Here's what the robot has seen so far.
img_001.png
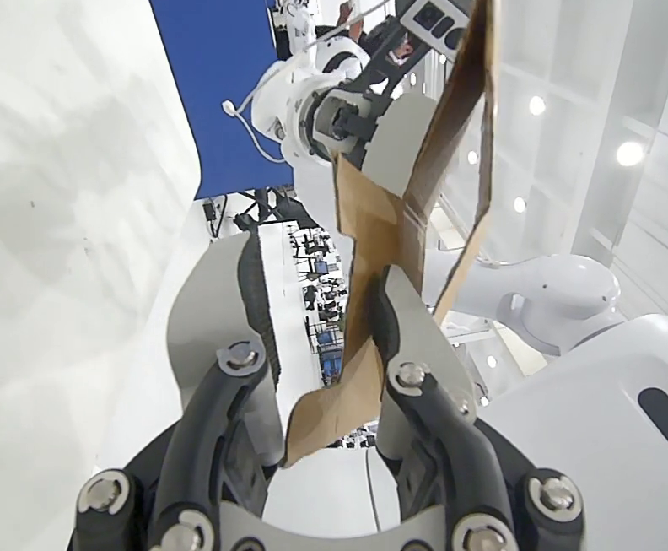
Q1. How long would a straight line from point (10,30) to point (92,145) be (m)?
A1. Approx. 0.093 meters

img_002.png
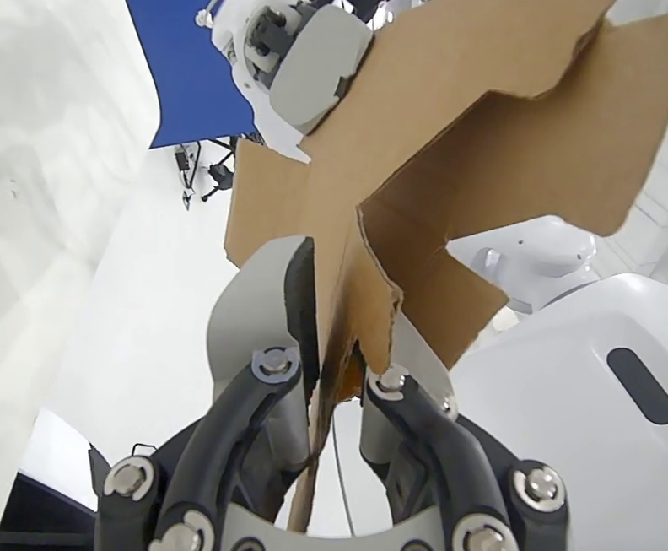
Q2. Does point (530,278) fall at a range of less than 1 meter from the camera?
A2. Yes

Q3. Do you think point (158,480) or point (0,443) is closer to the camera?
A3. Point (158,480)

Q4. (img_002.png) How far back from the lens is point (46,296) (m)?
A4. Approx. 0.263 meters

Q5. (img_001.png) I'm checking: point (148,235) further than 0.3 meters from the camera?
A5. Yes

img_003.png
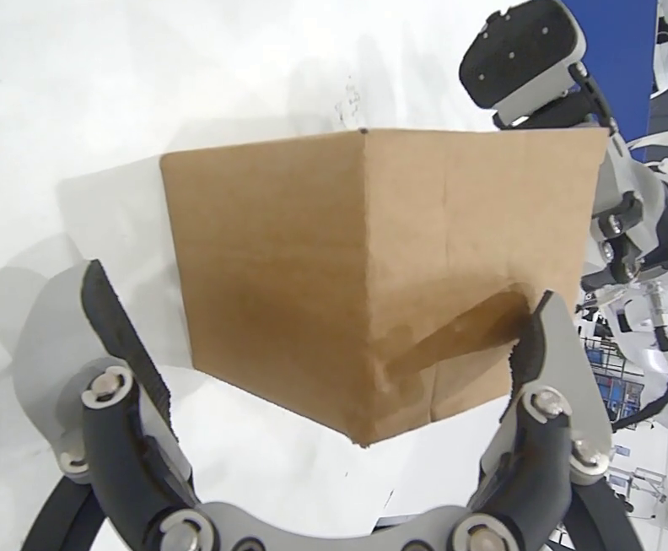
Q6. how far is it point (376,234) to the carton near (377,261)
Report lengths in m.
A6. Approx. 0.006 meters

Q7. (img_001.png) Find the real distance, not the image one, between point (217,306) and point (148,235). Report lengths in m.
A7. Approx. 0.328 meters

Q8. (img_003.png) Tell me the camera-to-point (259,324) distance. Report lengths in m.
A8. Approx. 0.119 meters

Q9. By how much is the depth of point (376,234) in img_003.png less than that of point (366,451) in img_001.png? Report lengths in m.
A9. 0.334 meters

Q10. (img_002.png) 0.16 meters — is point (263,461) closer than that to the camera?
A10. Yes

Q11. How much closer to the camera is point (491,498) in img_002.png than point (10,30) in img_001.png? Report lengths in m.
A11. 0.171 meters

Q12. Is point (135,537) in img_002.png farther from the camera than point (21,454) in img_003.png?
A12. No

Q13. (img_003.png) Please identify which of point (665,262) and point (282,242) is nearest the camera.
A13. Point (282,242)

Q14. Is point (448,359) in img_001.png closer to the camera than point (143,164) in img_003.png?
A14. Yes

